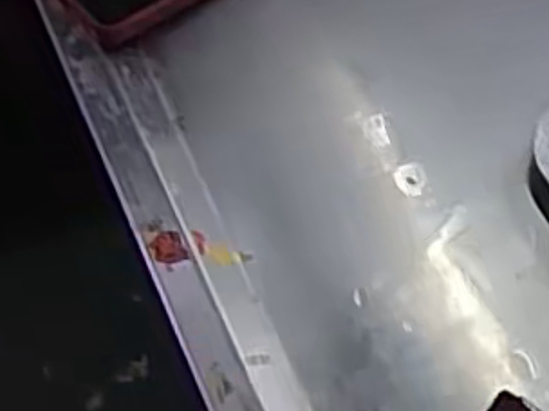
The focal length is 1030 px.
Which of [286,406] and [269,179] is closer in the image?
[286,406]

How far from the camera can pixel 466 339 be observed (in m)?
0.503

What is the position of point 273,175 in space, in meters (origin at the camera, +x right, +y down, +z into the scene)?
(0.000, -0.020, 0.686)

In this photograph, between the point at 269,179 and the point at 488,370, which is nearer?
the point at 488,370

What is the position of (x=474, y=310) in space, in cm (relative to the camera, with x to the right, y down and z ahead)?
(10.0, 5.3, 51.0)

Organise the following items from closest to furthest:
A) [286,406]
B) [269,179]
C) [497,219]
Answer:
[286,406]
[497,219]
[269,179]

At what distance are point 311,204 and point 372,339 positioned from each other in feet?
0.673

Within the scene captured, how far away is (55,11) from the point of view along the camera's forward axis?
611 millimetres

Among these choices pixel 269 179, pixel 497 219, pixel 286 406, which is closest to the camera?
pixel 286 406

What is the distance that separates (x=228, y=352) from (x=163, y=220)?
3.32 inches

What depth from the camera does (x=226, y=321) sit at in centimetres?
51.1

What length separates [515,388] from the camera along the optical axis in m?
0.485

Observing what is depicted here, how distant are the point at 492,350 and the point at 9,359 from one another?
2.929ft

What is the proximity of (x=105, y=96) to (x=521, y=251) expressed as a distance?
244 mm

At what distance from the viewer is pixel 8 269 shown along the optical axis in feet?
4.308

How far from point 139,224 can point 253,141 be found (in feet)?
0.476

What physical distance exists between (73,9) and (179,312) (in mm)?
200

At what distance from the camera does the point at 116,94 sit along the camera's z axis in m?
0.588

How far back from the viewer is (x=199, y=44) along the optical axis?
0.619 metres

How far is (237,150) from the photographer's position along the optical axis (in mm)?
676

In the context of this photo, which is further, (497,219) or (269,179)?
(269,179)

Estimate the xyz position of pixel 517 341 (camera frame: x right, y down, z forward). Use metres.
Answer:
(0.120, 0.068, 0.500)

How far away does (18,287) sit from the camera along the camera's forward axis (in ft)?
4.263
